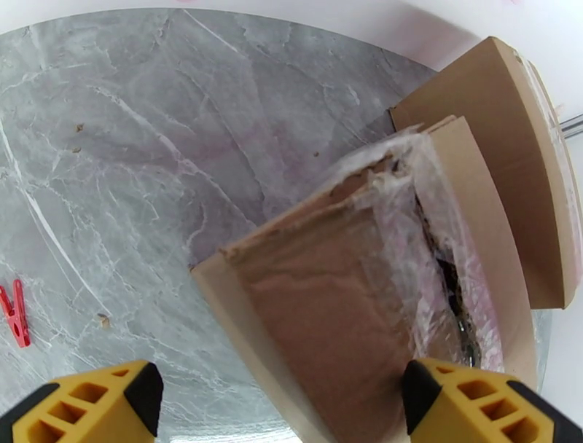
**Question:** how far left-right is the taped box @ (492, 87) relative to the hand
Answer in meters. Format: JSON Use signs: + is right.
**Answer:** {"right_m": 0.172}

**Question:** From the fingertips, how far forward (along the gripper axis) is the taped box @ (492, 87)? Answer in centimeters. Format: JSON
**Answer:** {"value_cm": 16.1}

